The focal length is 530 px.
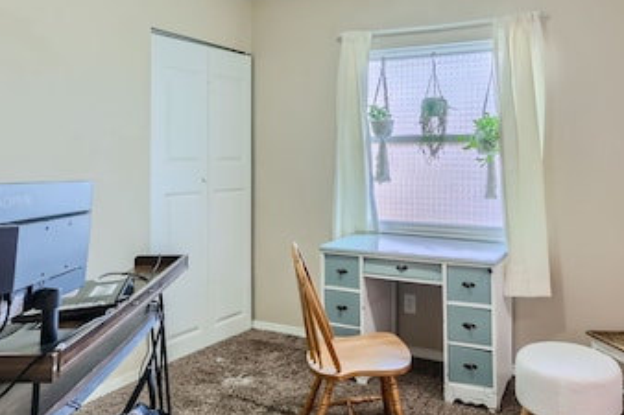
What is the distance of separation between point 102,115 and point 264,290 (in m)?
1.73

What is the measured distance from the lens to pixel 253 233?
13.3ft

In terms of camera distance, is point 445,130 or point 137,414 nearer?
point 137,414

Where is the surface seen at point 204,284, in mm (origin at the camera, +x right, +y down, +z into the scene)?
(-688, 490, 3687)

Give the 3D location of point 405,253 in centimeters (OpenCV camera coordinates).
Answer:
(52, 24, 290)

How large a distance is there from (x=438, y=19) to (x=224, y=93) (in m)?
1.54

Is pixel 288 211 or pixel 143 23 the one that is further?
pixel 288 211

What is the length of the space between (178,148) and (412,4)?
1752mm

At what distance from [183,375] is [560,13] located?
3.00 metres

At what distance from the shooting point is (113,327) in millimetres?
1671

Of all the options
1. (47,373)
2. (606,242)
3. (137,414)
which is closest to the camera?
(47,373)

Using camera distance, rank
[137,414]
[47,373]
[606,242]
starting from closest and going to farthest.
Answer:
[47,373] < [137,414] < [606,242]

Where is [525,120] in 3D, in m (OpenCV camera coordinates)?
(1.21, -0.49, 2.86)

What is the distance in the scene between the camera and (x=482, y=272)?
2.70 meters

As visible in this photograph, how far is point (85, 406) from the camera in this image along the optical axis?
9.86ft

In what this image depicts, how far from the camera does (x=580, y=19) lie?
108 inches

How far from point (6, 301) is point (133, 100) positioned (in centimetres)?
183

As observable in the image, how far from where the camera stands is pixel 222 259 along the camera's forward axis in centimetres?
382

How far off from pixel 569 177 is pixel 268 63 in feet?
7.27

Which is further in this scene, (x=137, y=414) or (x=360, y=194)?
(x=360, y=194)

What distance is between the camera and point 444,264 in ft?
9.17

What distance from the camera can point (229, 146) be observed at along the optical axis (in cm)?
380

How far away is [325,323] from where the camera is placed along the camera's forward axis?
7.27 feet
